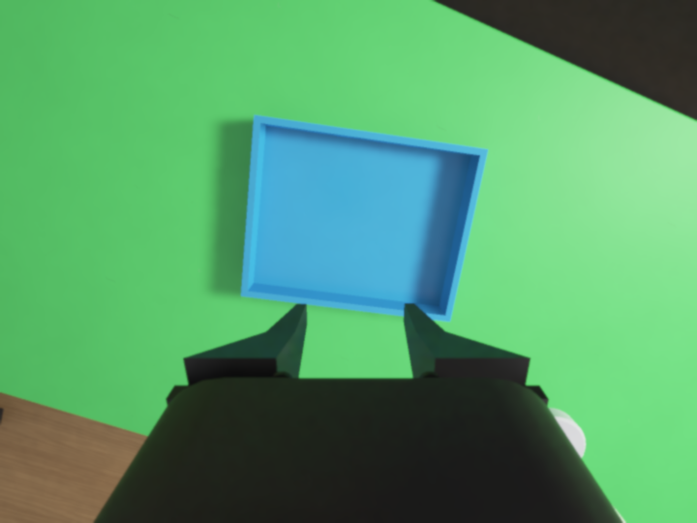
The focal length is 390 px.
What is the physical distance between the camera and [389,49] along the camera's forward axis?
14.39 inches

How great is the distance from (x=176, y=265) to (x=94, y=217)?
94 mm

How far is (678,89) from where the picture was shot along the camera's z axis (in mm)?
969

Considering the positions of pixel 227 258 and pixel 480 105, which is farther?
pixel 227 258

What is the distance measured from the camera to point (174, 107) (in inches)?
14.78

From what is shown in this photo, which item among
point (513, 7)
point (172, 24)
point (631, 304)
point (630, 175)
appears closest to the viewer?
point (172, 24)

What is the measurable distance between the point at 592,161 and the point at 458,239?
15.9cm

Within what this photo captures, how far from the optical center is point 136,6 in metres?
0.353

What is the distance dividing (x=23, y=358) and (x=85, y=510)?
1392 millimetres

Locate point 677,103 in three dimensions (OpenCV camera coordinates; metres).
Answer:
(0.882, -0.425, 1.040)

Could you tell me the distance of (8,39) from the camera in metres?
0.358

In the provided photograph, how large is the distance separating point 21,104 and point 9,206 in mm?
104

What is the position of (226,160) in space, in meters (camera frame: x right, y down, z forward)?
(-0.123, -0.101, 0.389)

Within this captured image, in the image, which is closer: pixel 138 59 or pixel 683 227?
pixel 138 59

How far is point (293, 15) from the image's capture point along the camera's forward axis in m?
0.357

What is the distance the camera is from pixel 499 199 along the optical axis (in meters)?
0.403

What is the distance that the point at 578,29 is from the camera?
0.879 metres

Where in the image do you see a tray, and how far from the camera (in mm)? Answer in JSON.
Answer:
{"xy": [357, 218], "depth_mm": 403}
